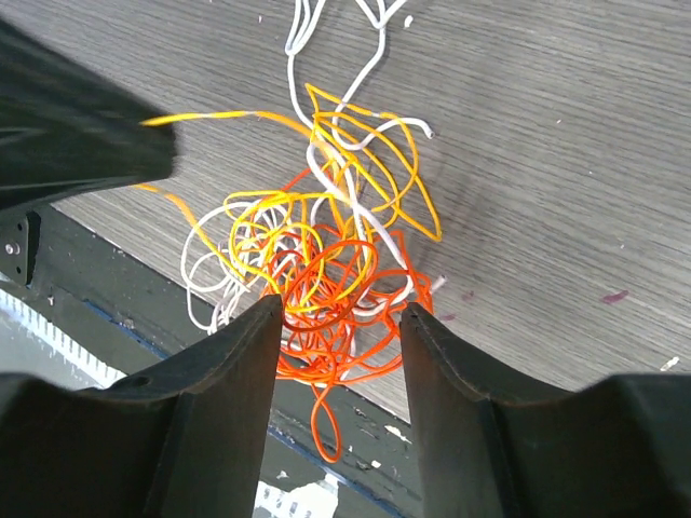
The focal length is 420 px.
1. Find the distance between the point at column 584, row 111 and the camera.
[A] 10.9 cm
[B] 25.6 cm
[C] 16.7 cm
[C]
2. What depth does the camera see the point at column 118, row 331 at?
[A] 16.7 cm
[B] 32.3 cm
[B]
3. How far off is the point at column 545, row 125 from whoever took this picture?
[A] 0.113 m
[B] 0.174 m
[B]
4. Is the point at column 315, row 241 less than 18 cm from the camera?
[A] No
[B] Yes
[A]
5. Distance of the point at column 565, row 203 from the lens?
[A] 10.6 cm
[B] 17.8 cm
[B]
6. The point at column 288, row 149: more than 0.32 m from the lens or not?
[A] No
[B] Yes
[A]
